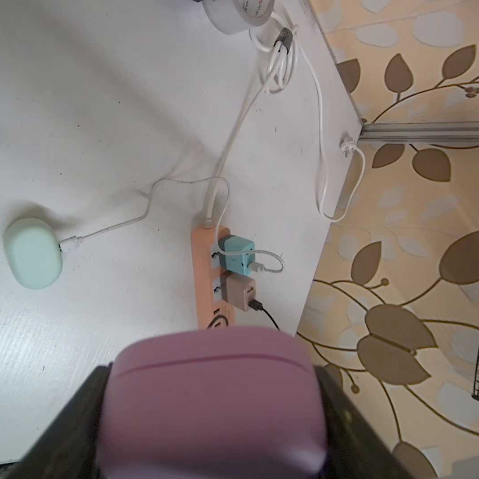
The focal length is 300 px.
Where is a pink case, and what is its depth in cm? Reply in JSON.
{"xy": [213, 407], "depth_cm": 6.6}
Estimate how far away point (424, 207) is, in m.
0.700
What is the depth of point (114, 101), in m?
0.313
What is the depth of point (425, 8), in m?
0.496
